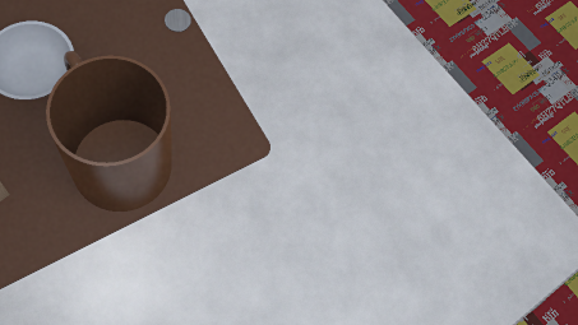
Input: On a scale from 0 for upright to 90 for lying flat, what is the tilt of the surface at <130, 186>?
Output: about 0°
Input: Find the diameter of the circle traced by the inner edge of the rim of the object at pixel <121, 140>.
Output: about 82 mm
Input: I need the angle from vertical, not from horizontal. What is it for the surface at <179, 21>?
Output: about 90°
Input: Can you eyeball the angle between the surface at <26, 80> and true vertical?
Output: about 89°
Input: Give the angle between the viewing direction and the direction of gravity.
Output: about 22°
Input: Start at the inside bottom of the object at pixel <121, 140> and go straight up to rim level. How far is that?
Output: about 108 mm
